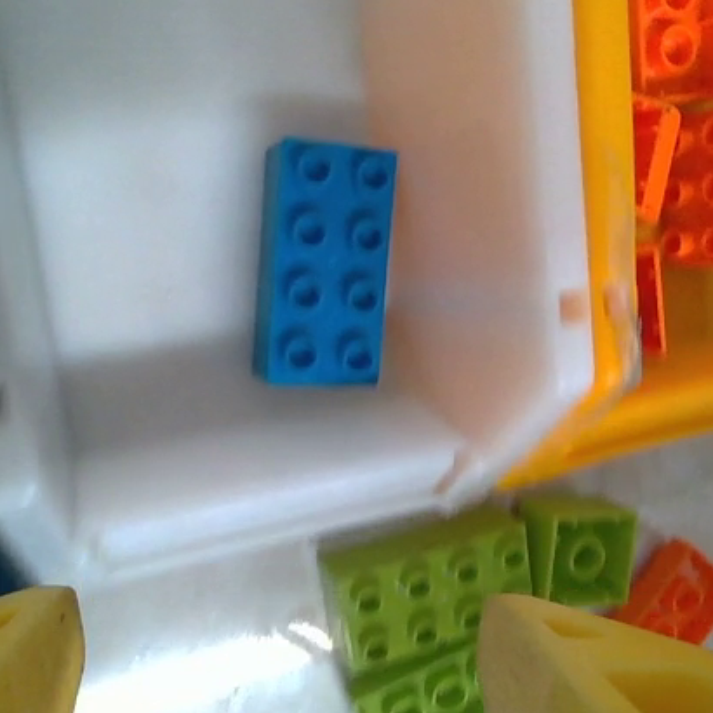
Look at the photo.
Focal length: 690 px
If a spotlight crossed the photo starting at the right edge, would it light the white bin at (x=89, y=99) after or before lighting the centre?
after
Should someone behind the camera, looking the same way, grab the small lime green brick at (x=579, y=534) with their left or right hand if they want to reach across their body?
left
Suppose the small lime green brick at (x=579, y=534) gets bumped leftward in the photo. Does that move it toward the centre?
yes
